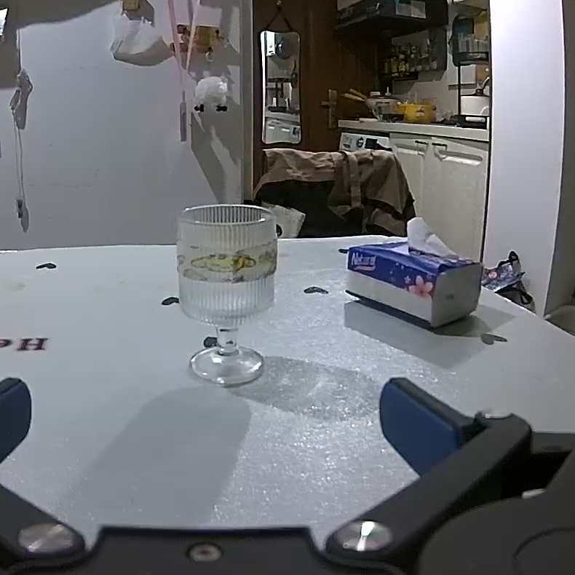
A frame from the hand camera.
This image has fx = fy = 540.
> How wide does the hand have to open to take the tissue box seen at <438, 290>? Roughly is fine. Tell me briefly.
The real-world width of the tissue box seen at <438, 290> is close to 6 cm.
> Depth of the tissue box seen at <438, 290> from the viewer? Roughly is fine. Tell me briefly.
The tissue box seen at <438, 290> is at a depth of 47 cm.
